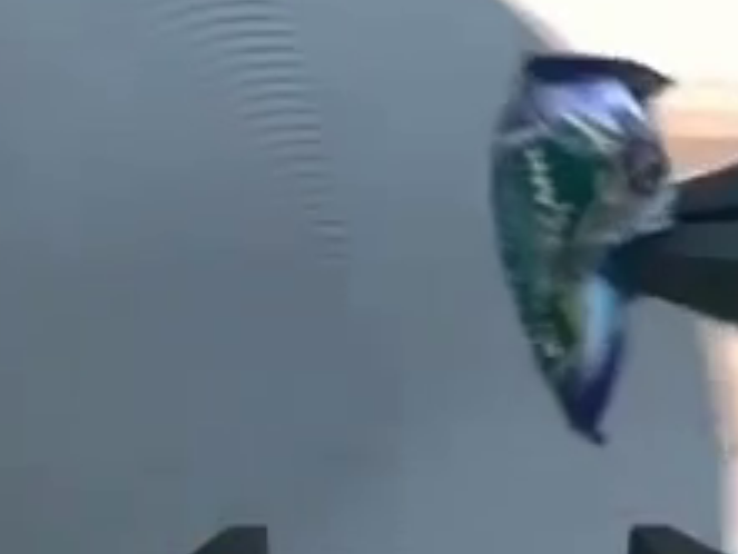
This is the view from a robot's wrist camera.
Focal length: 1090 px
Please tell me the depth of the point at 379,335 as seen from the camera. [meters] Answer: 0.361 meters
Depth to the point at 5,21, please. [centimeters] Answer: 31.0 centimeters
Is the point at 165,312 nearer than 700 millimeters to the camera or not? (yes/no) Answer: yes
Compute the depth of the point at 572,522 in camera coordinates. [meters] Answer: 0.391 meters
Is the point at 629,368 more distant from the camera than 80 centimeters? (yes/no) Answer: no
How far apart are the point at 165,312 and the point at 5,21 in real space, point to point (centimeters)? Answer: 9.2 centimeters
